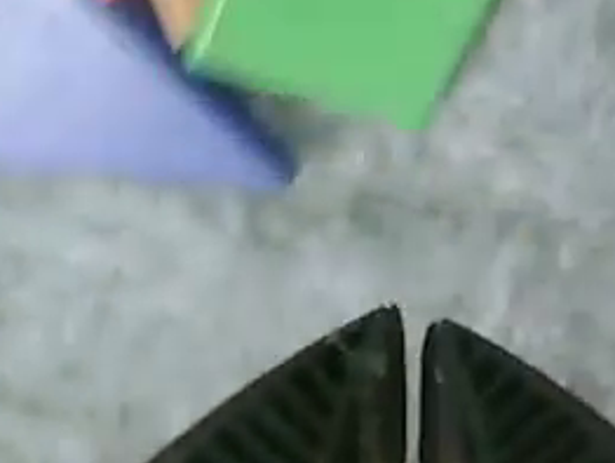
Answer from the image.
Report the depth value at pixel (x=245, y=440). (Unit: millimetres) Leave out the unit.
106
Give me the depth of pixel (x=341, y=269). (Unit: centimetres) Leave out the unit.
17.5
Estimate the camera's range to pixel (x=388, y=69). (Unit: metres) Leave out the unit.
0.146
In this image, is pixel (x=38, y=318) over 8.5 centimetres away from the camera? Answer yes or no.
yes
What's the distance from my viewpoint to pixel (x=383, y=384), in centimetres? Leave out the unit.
11.5
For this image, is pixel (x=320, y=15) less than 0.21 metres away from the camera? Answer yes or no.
yes
